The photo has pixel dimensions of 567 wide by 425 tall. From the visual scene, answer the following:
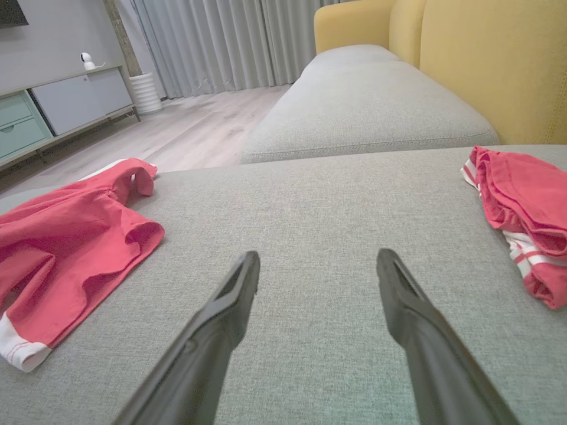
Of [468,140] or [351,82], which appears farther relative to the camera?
[351,82]

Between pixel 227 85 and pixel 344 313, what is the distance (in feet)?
13.24

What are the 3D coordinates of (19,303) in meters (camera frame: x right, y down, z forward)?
(-0.201, 0.069, 0.229)

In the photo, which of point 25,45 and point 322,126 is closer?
point 322,126

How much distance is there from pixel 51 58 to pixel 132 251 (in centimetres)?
311.7

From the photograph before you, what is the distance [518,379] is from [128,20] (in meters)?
4.31

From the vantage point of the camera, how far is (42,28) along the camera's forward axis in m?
2.48

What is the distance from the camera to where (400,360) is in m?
0.15

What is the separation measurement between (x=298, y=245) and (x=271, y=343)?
0.291 feet

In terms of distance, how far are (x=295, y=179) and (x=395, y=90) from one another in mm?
578

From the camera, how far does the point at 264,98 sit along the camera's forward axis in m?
3.02

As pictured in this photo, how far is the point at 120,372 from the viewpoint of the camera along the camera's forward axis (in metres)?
0.18

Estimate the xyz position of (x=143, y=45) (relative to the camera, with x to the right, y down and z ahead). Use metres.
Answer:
(-1.614, -1.936, 3.655)

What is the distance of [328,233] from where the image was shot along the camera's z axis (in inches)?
9.84

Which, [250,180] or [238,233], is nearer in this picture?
[238,233]

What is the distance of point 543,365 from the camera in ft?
0.43

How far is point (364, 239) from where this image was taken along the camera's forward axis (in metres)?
0.23

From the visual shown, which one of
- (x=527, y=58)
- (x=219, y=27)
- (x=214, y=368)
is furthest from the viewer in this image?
(x=219, y=27)

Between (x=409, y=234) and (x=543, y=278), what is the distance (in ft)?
0.31

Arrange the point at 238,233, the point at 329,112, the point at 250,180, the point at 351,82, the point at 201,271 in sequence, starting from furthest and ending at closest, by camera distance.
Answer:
the point at 351,82, the point at 329,112, the point at 250,180, the point at 238,233, the point at 201,271

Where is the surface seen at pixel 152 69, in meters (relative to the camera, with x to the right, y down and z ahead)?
(-1.584, -1.734, 3.823)

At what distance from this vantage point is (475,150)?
0.28 m

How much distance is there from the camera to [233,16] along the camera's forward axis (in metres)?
3.42
